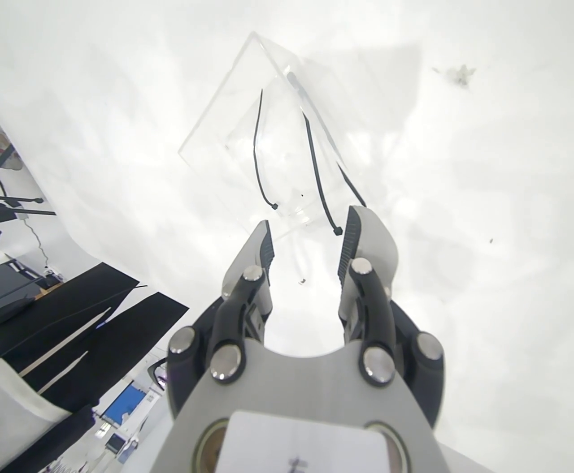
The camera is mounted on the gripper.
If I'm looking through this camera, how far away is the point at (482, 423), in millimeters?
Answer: 230 millimeters
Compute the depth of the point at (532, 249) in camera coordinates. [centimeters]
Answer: 12.8 centimeters
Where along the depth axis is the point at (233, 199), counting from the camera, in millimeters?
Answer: 199 millimeters
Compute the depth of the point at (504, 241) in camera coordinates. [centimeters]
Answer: 13.1 centimeters
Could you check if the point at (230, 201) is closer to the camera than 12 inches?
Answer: yes
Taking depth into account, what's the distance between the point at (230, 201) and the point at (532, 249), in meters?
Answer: 0.235 meters
